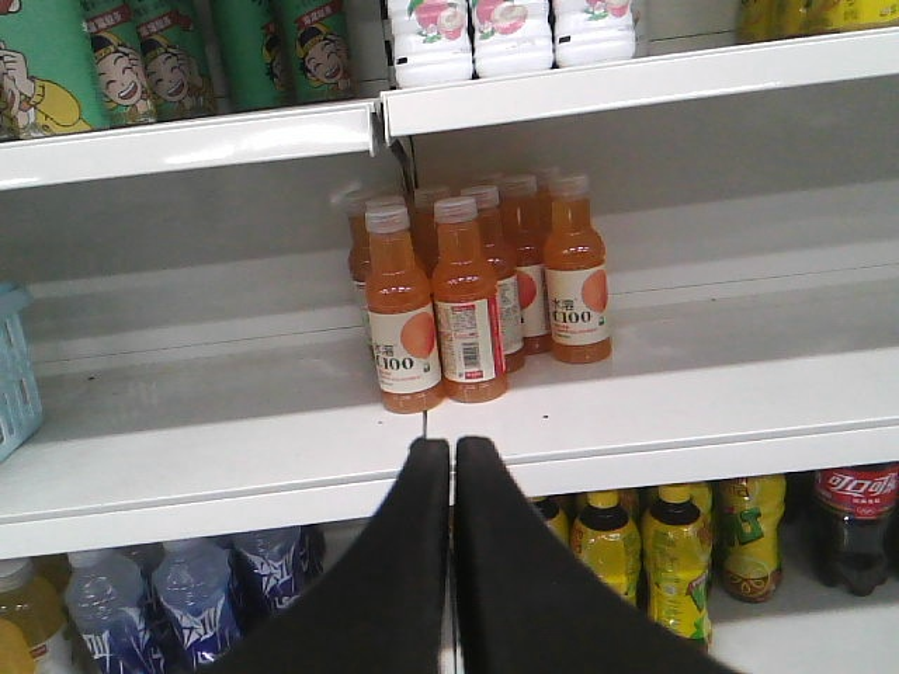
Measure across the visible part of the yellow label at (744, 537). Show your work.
Physical size: about 5.8 cm
Edge pixels: (721, 537), (777, 537)
Size in pixels = 777 - 721 = 56 px
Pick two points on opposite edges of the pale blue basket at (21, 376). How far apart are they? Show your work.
Physical size: about 15.6 cm
Edge pixels: (21, 288), (21, 444)
Size in pixels = 444 - 288 = 156 px
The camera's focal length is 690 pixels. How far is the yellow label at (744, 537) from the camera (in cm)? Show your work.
Depth = focal length * physical size / size in pixels = 690 * 5.8 / 56 = 71.5 cm
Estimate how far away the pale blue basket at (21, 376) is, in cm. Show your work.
Depth = focal length * physical size / size in pixels = 690 * 15.6 / 156 = 69.0 cm
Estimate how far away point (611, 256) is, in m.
0.869
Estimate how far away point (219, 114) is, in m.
0.777
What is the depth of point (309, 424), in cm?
67.7
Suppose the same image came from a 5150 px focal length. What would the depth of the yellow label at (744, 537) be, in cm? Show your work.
Depth = focal length * physical size / size in pixels = 5150 * 5.8 / 56 = 533.4 cm
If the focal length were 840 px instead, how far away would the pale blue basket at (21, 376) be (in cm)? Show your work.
Depth = focal length * physical size / size in pixels = 840 * 15.6 / 156 = 84.0 cm
